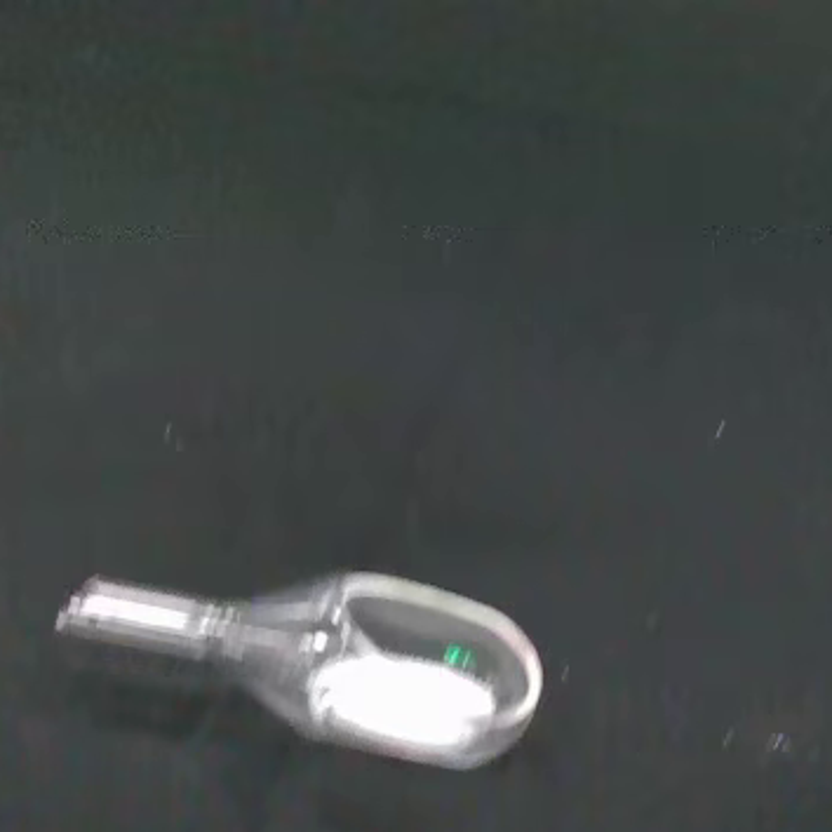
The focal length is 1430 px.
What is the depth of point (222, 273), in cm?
47.7
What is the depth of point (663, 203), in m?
0.552
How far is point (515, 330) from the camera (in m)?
0.465
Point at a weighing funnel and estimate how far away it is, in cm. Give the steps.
Location: (316, 671)
Endpoints: (69, 599), (539, 698)
Span in pixels = √((539 − 69)² + (698 − 599)²) = 480 px
Actual span ≈ 11.0 cm
Depth = focal length × actual span / span in pixels = 1430 × 11.0 / 480 = 32.8 cm
